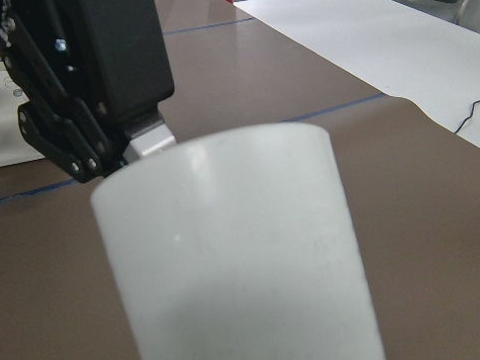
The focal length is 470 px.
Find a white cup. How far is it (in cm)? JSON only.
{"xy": [225, 228], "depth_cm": 15.1}
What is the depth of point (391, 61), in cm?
116.5
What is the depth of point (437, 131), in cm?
70.5
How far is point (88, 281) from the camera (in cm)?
46.4
